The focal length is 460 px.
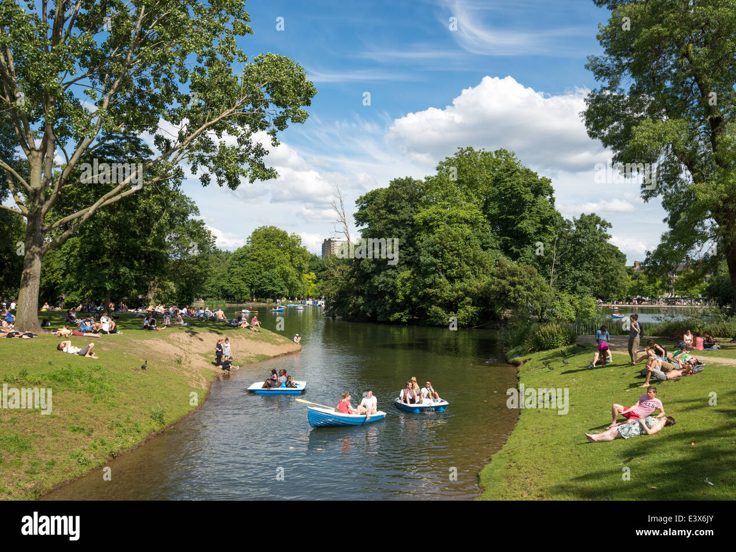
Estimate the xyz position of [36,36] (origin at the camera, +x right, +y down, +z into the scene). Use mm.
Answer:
(-18592, -13441, 25904)

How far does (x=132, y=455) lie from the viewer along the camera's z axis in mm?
17896

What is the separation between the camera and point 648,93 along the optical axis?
31.5m

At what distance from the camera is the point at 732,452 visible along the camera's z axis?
11618 millimetres

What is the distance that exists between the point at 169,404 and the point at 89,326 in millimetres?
11757

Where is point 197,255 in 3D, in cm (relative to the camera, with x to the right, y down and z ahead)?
(-2202, -261, 5979)

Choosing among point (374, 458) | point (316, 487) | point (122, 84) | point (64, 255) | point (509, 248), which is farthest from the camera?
point (509, 248)

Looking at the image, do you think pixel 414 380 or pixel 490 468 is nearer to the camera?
pixel 490 468

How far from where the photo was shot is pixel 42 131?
30.4m

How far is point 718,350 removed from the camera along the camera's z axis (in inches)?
1011

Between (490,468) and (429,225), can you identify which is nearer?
(490,468)

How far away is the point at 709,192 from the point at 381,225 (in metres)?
55.7

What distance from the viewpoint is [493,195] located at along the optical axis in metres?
77.8

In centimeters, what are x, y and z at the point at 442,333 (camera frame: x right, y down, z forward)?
(1063, 818, 6626)

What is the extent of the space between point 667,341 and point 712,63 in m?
17.9

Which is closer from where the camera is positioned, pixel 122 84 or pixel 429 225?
pixel 122 84

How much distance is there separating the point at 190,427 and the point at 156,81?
25.2 metres

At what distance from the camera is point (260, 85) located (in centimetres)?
3540

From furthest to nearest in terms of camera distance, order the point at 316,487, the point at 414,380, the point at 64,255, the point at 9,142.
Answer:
the point at 64,255
the point at 9,142
the point at 414,380
the point at 316,487

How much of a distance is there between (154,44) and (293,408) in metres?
24.7

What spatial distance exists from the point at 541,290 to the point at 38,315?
54635 mm

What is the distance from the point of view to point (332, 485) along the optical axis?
1544 centimetres

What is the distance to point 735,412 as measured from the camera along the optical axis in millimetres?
14246
